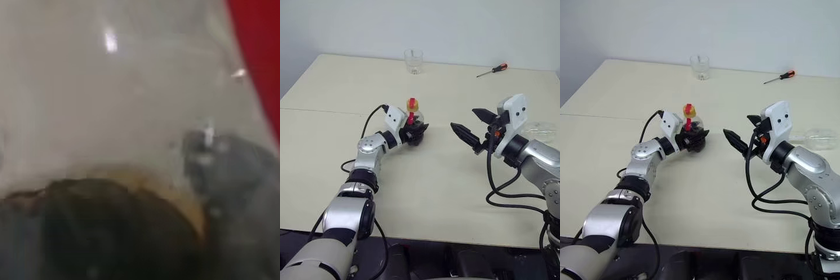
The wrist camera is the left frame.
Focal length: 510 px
Work out how far the surface at (89,180) is from the camera's viewpoint. 88 millimeters
Need depth of the surface at (32,198) from the camera. 75 millimeters
For the log: distance between the surface at (89,180) and the surface at (14,221)? 23 millimeters
